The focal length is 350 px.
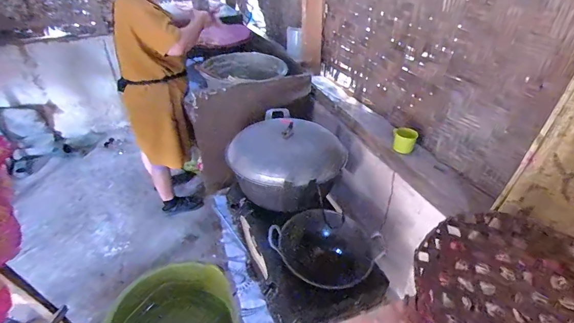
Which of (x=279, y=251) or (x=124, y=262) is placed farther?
(x=124, y=262)

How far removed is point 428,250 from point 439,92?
0.714 meters

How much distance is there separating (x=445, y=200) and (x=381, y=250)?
283mm

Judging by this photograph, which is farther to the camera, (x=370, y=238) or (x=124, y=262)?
(x=124, y=262)

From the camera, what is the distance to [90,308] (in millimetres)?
1663

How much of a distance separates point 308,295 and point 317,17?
51.64 inches

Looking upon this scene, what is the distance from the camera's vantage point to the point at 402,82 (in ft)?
4.559

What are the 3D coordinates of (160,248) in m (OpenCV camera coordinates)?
(-0.817, 0.562, 2.264)

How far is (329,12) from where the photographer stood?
1.677 metres

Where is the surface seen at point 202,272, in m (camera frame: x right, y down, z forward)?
(-0.377, 0.496, 1.565)

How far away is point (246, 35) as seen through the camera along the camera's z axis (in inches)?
83.25

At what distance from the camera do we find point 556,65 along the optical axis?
825 mm

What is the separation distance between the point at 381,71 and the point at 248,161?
0.706 m

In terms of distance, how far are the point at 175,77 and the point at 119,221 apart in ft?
3.333

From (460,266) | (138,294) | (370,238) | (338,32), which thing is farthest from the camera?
(338,32)

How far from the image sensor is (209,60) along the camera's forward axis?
203.5 cm

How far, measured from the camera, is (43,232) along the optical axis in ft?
7.556

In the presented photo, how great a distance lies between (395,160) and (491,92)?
0.429 m

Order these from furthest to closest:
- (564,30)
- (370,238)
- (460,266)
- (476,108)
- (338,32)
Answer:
(338,32), (370,238), (476,108), (564,30), (460,266)

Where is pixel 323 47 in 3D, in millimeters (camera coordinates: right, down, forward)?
(195, -610, 1865)

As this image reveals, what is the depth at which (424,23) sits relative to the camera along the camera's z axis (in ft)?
3.855

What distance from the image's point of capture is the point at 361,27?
1497mm

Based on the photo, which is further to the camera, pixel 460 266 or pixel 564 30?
pixel 564 30
